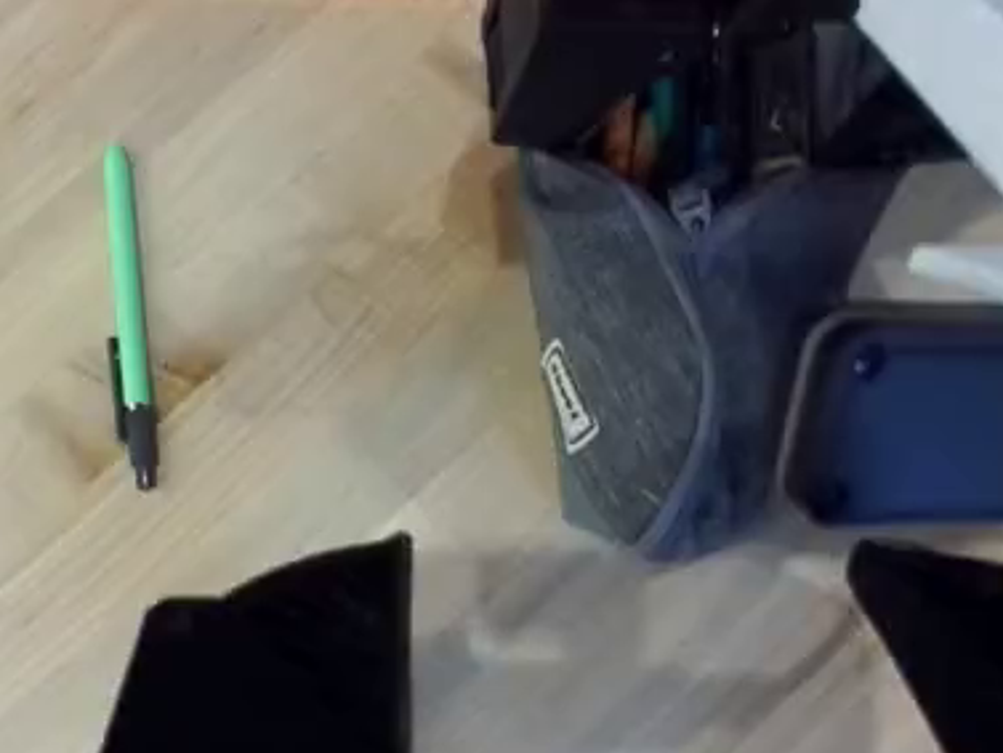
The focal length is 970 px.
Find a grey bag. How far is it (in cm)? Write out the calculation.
Pixel: (679, 312)
Edges: (688, 556), (705, 229)
Span in the image = sqrt((705 - 688)**2 + (556 - 229)**2) = 327 px
Physical span ~ 10.6 cm
Distance from the camera = focal length * physical span / span in the image = 970 * 10.6 / 327 = 31.4 cm
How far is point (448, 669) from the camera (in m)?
0.368
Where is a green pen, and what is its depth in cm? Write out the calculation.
Pixel: (131, 368)
Edges: (111, 145), (142, 486)
Span in the image = sqrt((142 - 111)**2 + (486 - 145)**2) = 342 px
Physical span ~ 14.4 cm
Distance from the camera = focal length * physical span / span in the image = 970 * 14.4 / 342 = 40.8 cm
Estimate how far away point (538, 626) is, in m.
0.368
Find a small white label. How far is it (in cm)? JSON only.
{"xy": [578, 427], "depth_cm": 34.4}
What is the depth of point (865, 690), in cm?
35.7
